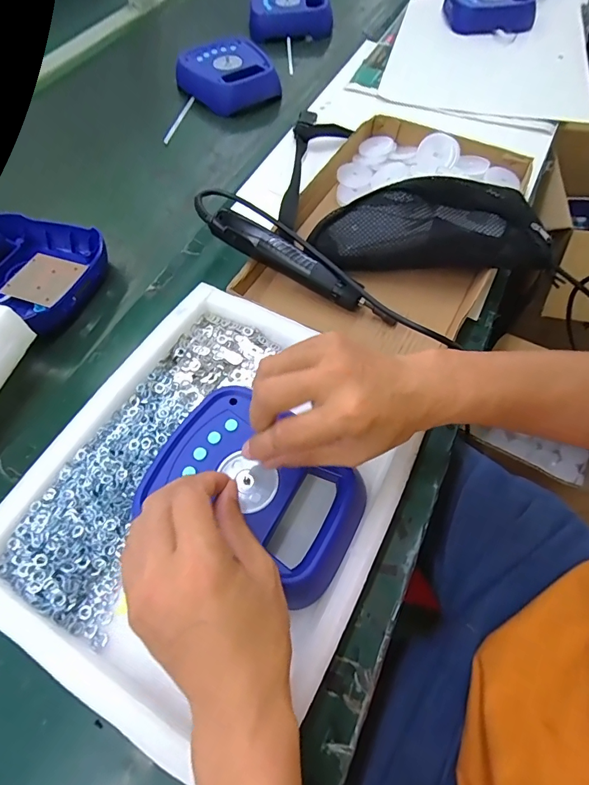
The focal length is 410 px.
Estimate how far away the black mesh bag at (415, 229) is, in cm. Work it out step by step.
Endpoints: (307, 238), (549, 236)
Real span ≈ 29.7 cm
Span in the image = √((549 - 307)² + (238 - 236)²) = 242 px
Depth = focal length · real span / span in the image = 410 · 29.7 / 242 = 50.3 cm
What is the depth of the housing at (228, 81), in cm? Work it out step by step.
Endpoints: (181, 91), (270, 59)
Real span ≈ 17.1 cm
Span in the image = √((270 - 181)² + (91 - 59)²) = 95 px
Depth = focal length · real span / span in the image = 410 · 17.1 / 95 = 73.8 cm
